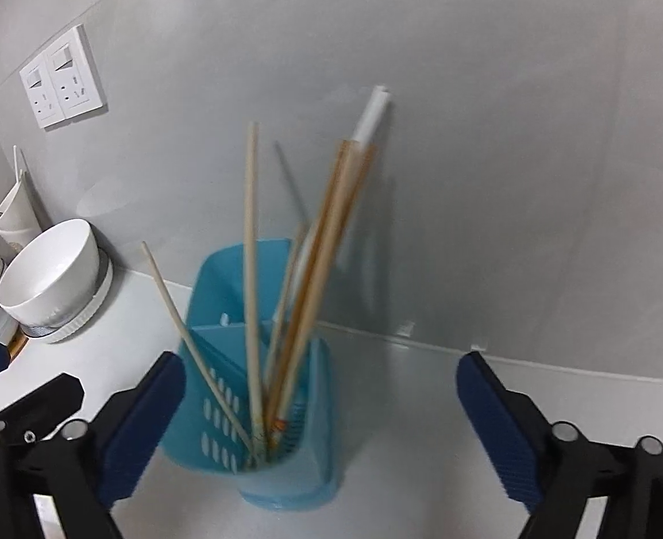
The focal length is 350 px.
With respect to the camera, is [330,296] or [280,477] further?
[330,296]

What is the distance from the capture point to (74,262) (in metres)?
0.346

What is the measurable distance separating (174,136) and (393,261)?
0.197 meters

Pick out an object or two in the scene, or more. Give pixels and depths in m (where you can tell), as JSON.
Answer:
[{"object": "grey wall", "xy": [488, 145], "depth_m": 0.173}, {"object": "blue holder", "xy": [292, 482]}, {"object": "white desk", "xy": [402, 461], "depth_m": 0.245}]

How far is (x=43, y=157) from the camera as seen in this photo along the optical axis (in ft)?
1.156

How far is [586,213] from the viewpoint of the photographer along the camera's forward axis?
0.567ft

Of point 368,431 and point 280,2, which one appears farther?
point 368,431

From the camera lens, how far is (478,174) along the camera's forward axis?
188 millimetres

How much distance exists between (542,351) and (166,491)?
1.135 ft

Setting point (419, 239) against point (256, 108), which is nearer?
point (256, 108)

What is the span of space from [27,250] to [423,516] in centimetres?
60.6

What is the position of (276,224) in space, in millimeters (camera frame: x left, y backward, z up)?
(44, -278, 36)

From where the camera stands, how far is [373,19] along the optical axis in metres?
0.147

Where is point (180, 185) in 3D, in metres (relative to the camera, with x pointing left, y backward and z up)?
(0.134, -0.288, 0.074)

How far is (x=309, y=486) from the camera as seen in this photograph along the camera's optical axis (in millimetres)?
200

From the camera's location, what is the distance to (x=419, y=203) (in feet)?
0.714

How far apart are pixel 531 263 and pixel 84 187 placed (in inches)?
18.83

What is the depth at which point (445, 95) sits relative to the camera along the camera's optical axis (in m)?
0.164
